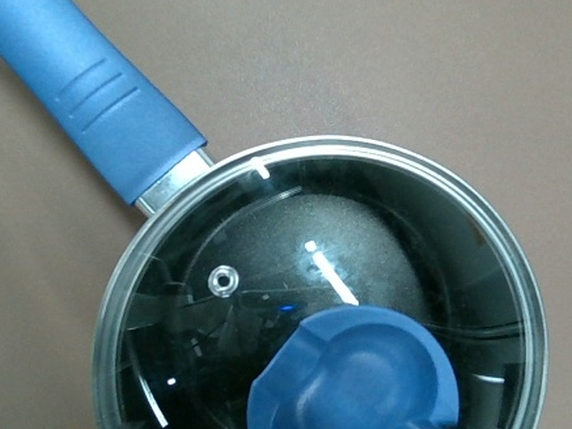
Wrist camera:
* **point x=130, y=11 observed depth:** 27.1 cm
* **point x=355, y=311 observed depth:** 13.8 cm
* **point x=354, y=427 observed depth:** 14.2 cm
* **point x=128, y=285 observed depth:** 18.5 cm
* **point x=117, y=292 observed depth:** 18.4 cm
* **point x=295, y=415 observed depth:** 14.0 cm
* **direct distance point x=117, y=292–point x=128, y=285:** 0.5 cm
